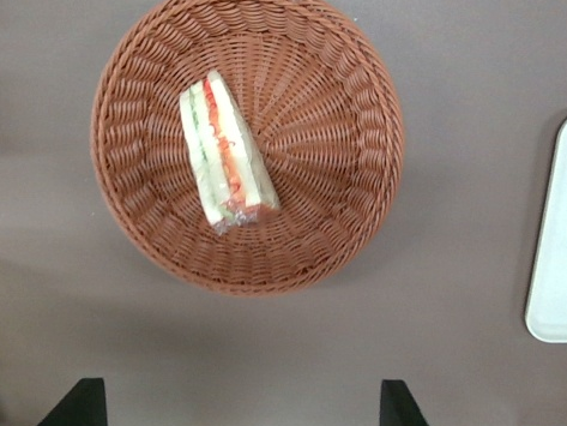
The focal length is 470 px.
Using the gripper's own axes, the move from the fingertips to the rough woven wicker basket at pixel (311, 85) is 0.043 meters to the right, 0.148 meters up and 0.314 meters forward.
